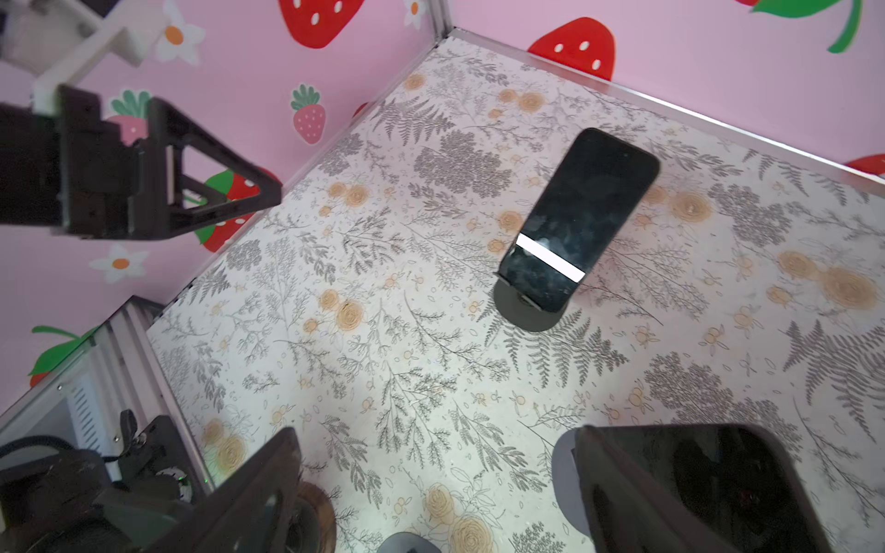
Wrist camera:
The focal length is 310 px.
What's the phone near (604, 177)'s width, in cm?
about 7.0 centimeters
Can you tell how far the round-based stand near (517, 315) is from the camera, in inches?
about 14.2 inches
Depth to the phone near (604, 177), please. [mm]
about 261 millimeters
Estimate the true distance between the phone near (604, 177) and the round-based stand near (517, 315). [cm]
about 16.4 centimeters
